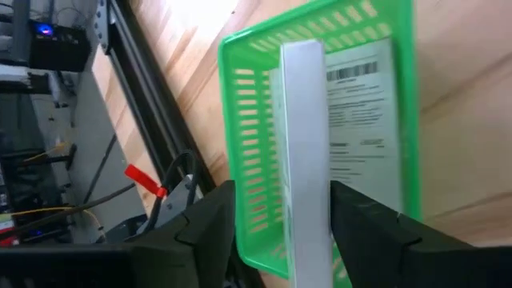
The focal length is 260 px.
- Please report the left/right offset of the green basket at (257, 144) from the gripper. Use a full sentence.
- The side-to-side move that centers the gripper on the green basket at (257, 144) is 1.1 cm left.
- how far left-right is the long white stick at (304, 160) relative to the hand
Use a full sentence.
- Seen from the wrist camera, the long white stick at (304, 160) is offset from the fingertips by 0.6 cm right.
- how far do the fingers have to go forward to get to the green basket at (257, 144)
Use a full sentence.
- The forward offset of the green basket at (257, 144) from the gripper's fingertips along the gripper's axis is 8.1 cm.
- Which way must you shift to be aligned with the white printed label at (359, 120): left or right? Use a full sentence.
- From the hand's current position, the white printed label at (359, 120) is to the right.
